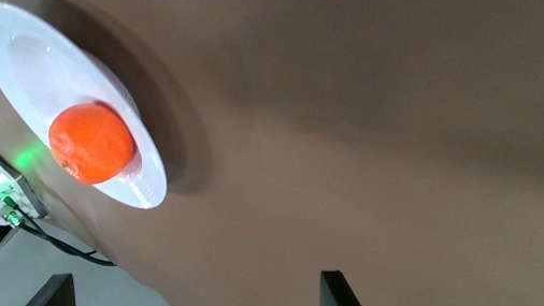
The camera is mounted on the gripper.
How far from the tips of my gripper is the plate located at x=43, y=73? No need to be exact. My estimate: 29 centimeters.
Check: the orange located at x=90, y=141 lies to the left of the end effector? yep
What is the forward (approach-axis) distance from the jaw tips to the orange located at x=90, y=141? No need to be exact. 18 centimeters from the fingertips.
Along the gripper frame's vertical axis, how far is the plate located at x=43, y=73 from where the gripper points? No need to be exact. In the gripper's own frame, the vertical correction needed to align with the plate located at x=43, y=73 is 8 centimeters up.
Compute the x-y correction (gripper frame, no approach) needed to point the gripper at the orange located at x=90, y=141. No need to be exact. Move the gripper 10 centimeters left and 3 centimeters up.
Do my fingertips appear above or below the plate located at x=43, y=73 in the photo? In the photo, the fingertips are below the plate located at x=43, y=73.
